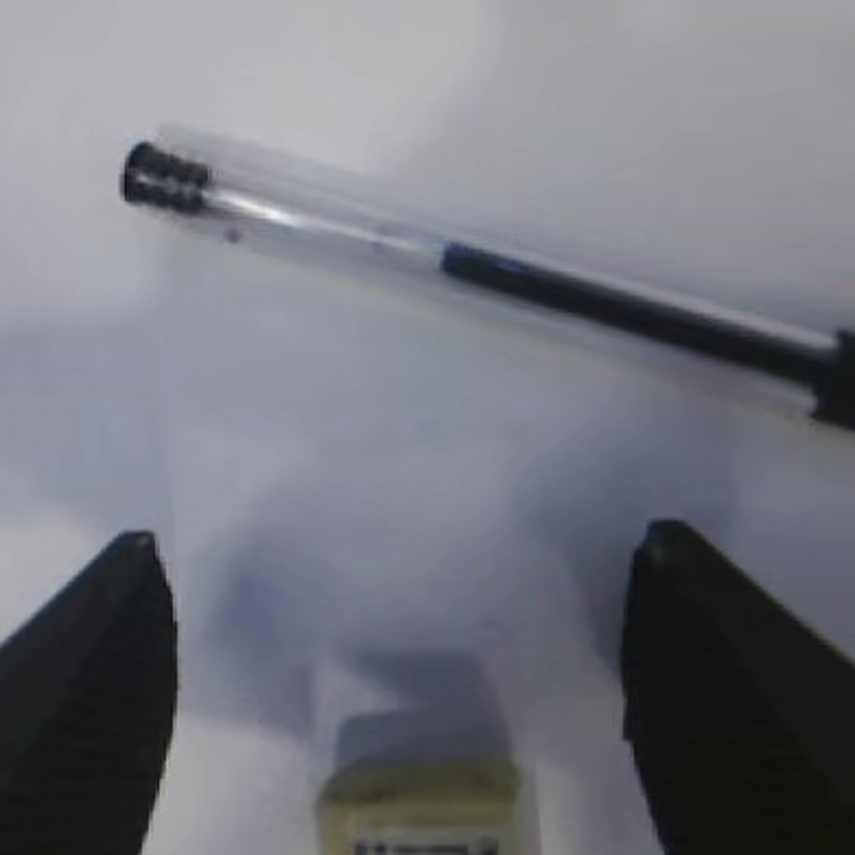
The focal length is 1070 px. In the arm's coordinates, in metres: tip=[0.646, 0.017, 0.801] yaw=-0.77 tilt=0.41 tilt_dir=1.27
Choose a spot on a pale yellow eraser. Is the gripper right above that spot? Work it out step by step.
Pale yellow eraser: pixel (420, 823)
Going straight down, the gripper lands at: (402, 543)
Offset right in the image ~ 0.004 m
Offset up in the image ~ -0.027 m
Image right, in the arm's axes = (cos(yaw), sin(yaw)) = (cos(-0.77), sin(-0.77)) = (0.718, -0.696)
Image up, in the arm's axes = (-sin(yaw), cos(yaw)) = (0.696, 0.718)
Move = offset right * image right + offset up * image up = 0.004 * (0.718, -0.696) + (-0.027) * (0.696, 0.718) = (-0.016, -0.022) m
Target = tip + move = (0.646, 0.017) + (-0.016, -0.022) = (0.630, -0.005) m
Length of the move = sqrt((-0.016)**2 + (-0.022)**2) = 0.027 m
Lined up (within 0.02 m)? 0.027 >= 0.02, so no
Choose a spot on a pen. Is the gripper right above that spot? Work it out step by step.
Pen: pixel (574, 300)
Going straight down, the gripper lands at: (402, 543)
Offset right in the image ~ 0.020 m
Offset up in the image ~ 0.029 m
Image right, in the arm's axes = (cos(yaw), sin(yaw)) = (cos(-0.77), sin(-0.77)) = (0.718, -0.696)
Image up, in the arm's axes = (-sin(yaw), cos(yaw)) = (0.696, 0.718)
Move = offset right * image right + offset up * image up = 0.020 * (0.718, -0.696) + 0.029 * (0.696, 0.718) = (0.035, 0.007) m
Target = tip + move = (0.646, 0.017) + (0.035, 0.007) = (0.681, 0.024) m
Length of the move = sqrt(0.035**2 + 0.007**2) = 0.036 m
Lined up (within 0.02 m)? 0.036 >= 0.02, so no
